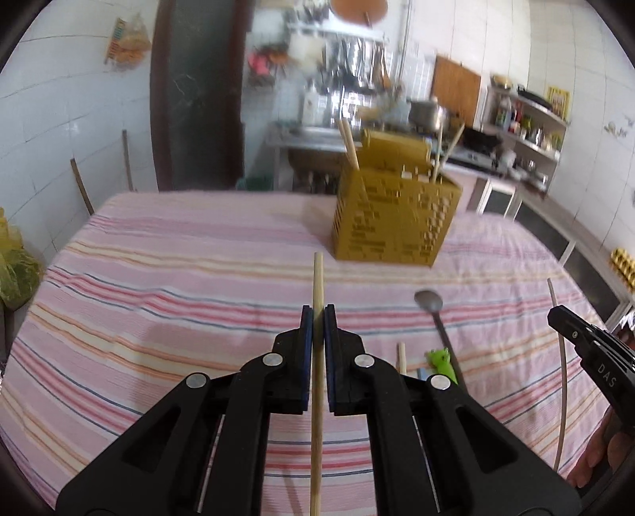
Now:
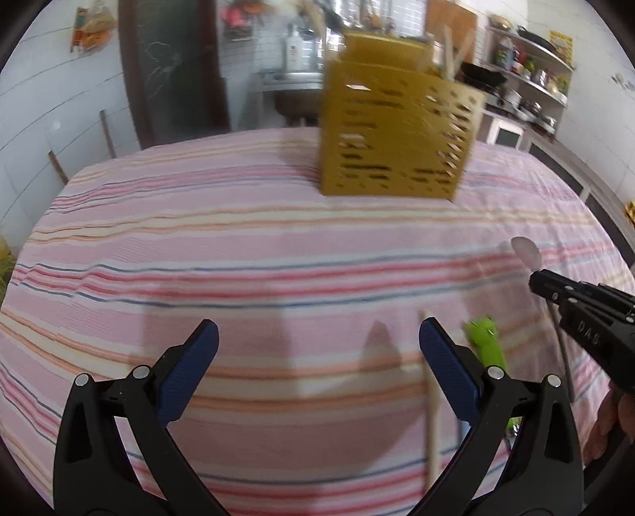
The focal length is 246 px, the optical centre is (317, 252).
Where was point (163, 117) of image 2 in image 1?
[181, 149]
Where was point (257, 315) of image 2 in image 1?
hidden
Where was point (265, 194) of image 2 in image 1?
[293, 254]
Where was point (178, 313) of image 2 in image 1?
[234, 333]
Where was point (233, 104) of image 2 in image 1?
[249, 150]
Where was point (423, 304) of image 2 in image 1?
[400, 339]
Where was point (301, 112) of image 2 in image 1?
[310, 167]
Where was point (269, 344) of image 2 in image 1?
hidden
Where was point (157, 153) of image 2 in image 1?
[193, 198]
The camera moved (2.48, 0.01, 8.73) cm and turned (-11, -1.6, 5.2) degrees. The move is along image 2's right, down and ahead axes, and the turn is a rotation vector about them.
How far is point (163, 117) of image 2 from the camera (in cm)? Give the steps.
In image 1: (181, 149)
Lens distortion: too large to triangulate
Estimated depth: about 113.5 cm
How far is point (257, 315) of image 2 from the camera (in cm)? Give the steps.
In image 1: hidden, so can't triangulate
Estimated depth: about 14.4 cm
